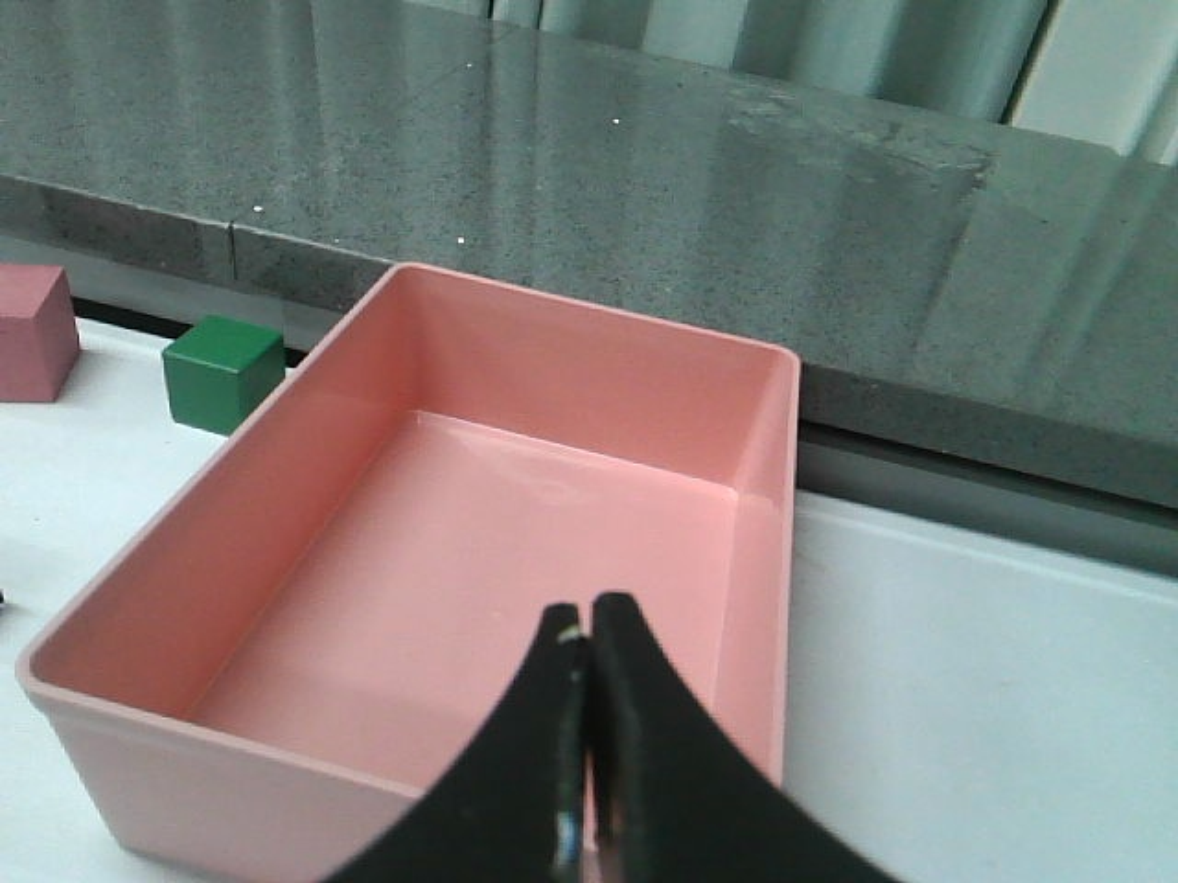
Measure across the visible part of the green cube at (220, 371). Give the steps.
Physical size: about 6.8 cm
Edge pixels: (207, 430), (233, 321)
Size in pixels = sqrt((233 - 207)^2 + (430 - 321)^2) = 112 px
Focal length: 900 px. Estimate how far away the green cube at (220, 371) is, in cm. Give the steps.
Distance from the camera = focal length * physical size / size in pixels = 900 * 6.8 / 112 = 54.6 cm
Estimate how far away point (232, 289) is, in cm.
58.1
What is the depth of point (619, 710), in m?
0.086
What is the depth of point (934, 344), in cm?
54.9
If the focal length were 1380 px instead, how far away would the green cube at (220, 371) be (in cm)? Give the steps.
Distance from the camera = focal length * physical size / size in pixels = 1380 * 6.8 / 112 = 83.8 cm
